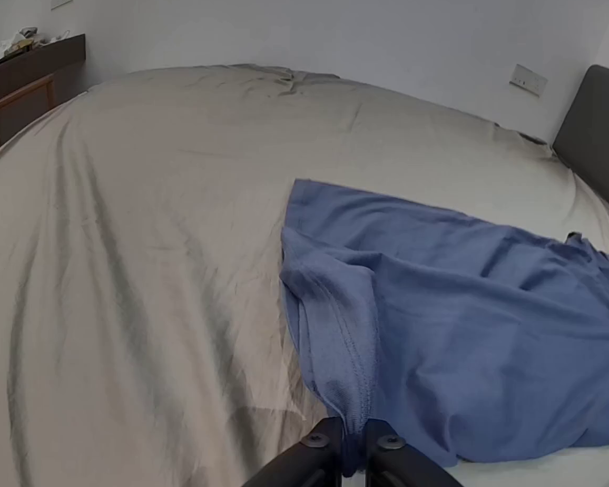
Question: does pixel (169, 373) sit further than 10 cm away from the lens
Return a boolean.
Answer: True

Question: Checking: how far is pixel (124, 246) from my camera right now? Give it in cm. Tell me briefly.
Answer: Roughly 27.9 cm from the viewpoint.

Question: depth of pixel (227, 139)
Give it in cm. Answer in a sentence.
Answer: The depth is 49.3 cm.

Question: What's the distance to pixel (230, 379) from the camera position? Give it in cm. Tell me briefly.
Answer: Around 19.0 cm.

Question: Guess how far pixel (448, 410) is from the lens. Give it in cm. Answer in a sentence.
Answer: The camera is 16.1 cm from pixel (448, 410).

